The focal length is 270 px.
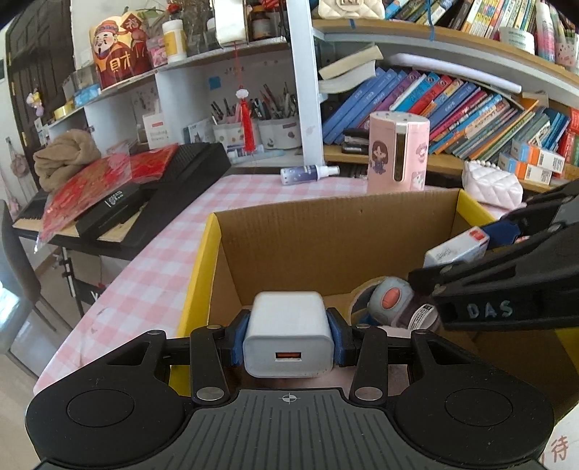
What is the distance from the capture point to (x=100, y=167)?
0.63 meters

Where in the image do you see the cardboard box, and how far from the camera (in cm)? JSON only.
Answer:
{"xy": [326, 235], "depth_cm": 23.6}

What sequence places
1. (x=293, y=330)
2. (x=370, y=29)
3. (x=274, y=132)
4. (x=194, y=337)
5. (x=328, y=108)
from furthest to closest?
(x=274, y=132), (x=328, y=108), (x=370, y=29), (x=293, y=330), (x=194, y=337)

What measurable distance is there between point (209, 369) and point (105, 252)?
489 mm

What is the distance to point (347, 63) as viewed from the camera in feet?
1.42

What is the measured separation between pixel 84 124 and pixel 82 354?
0.92 m

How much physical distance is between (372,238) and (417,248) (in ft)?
0.17

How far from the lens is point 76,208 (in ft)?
1.65

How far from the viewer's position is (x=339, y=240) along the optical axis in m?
0.24

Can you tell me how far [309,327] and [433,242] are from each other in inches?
7.63

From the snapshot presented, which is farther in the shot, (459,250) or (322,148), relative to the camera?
(322,148)

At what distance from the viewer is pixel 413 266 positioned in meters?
0.26

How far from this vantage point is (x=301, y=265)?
25.5cm

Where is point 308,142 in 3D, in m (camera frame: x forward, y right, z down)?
(0.511, 0.036, -0.214)

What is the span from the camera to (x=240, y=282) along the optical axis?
260 millimetres

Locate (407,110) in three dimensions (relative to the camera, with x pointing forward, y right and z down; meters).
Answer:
(0.481, 0.247, -0.294)

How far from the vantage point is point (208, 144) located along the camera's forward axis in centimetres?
59.9

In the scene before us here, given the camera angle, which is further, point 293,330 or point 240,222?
point 240,222
